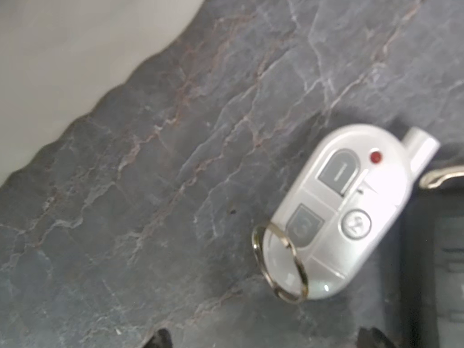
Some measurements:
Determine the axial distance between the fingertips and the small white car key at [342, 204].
Close to 0.013 m.
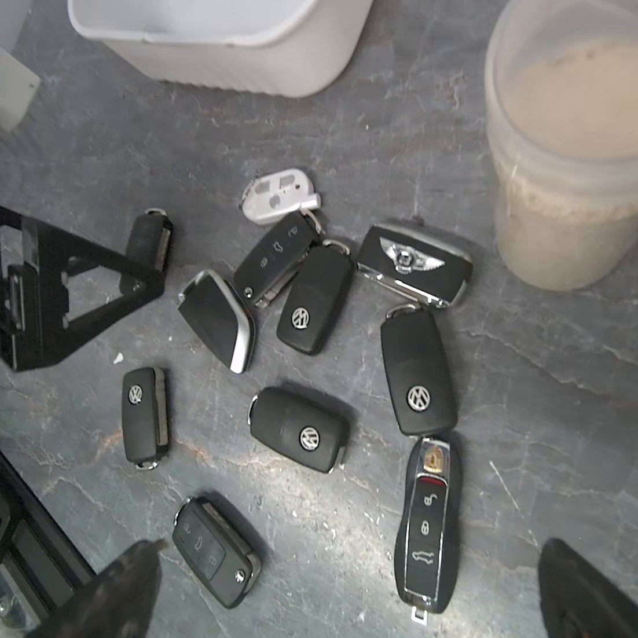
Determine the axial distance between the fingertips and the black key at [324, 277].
Close to 0.167 m.
